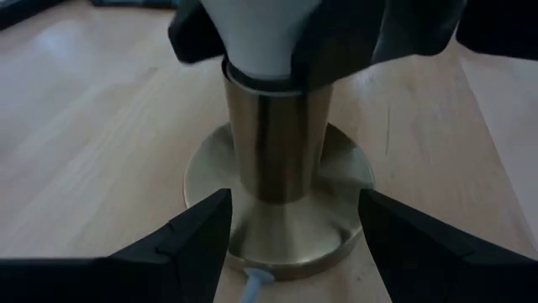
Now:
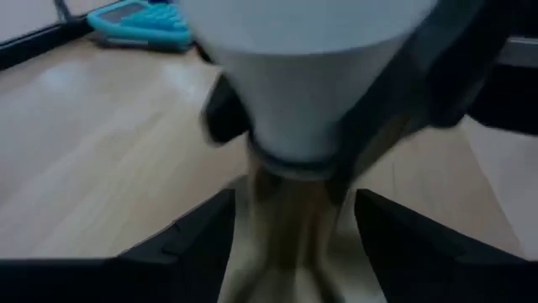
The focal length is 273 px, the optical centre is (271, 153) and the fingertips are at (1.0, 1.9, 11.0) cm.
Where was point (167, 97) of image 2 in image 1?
[163, 52]
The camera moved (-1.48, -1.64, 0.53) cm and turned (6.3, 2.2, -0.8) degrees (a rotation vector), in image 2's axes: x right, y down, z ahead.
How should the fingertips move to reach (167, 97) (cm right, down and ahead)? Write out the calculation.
Same point in image 1: (163, 52)
Lens distortion: small
Corrected for the turn = (163, 52) rotated by (-6.3, -2.2, 0.8) degrees = (156, 82)
Parallax in y = 82 - 97 = -15 px
Pixels from centre = 82 - 153 = -71 px
Depth = (focal length × move down - pixels from centre × move ahead) / parallax = (273 × (-1.64) - (-71) × 0.53) / (-15) = (-447.72 - (-37.63)) / (-15) = -410.09 / (-15) = 27.3 cm
Right of the camera = (x - centre x) × depth / focal length = (167 - 271) × 27.3 / 273 = -10.4 cm
Down from the camera = (y - centre y) × depth / focal length = (97 - 153) × 27.3 / 273 = -5.6 cm
From the fingertips = (right, down, depth) - fingertips = (-10.4, -5.6, 27.3) - (1.0, 1.9, 11.0) = (-11.4, -7.5, 16.3) cm
Is that point where the fingertips would close? no
